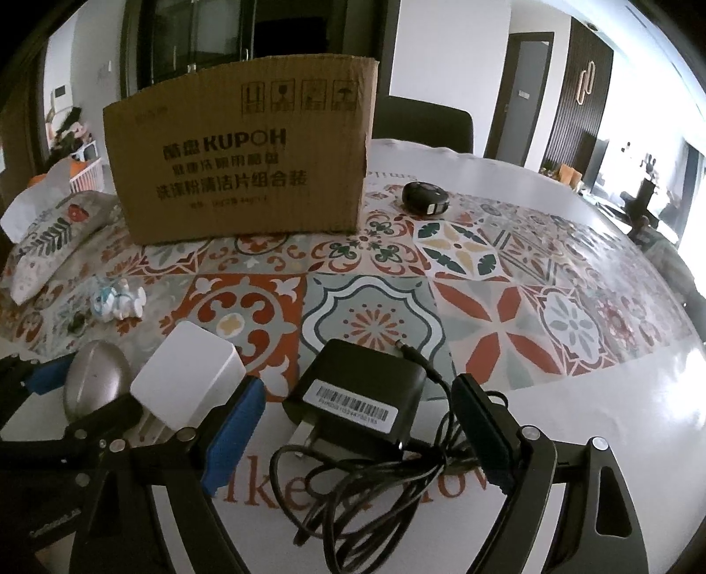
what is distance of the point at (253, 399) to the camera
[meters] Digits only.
0.098
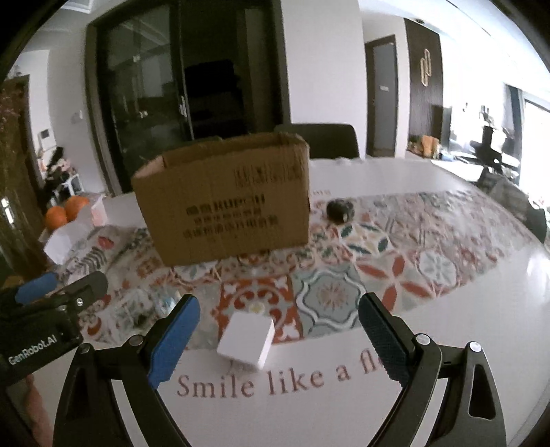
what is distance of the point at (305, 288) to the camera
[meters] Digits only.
0.260
